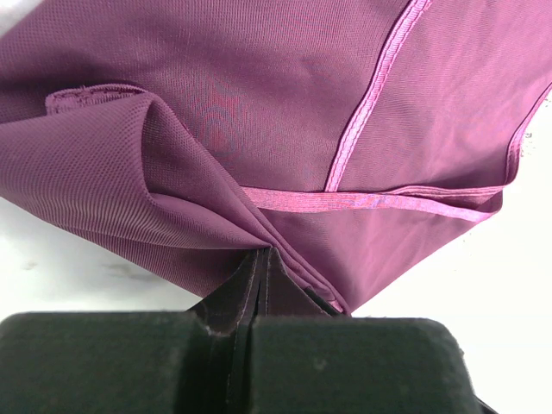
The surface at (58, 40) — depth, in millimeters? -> 73 mm
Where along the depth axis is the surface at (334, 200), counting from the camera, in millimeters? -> 159 mm
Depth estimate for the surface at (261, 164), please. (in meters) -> 0.123 m
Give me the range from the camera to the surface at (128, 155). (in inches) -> 3.1 in
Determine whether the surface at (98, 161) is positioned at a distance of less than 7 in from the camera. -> yep
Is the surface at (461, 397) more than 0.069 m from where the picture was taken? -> nope
